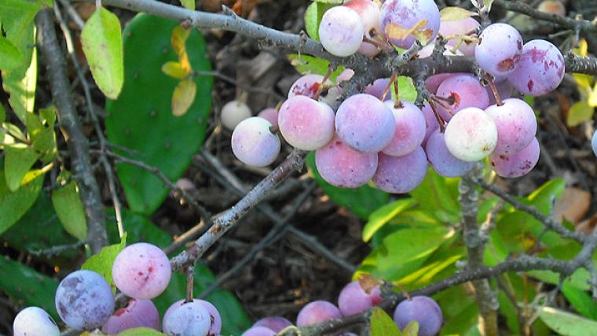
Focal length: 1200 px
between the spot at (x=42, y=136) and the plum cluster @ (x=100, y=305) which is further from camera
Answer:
The spot at (x=42, y=136)
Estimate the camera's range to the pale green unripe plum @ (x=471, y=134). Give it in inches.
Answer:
~16.1 in
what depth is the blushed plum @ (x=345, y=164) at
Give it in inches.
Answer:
~16.7 in
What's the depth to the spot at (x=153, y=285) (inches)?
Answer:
~16.8 in
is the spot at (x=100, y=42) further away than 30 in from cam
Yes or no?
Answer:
No
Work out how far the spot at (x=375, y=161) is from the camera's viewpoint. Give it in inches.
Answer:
~17.0 in
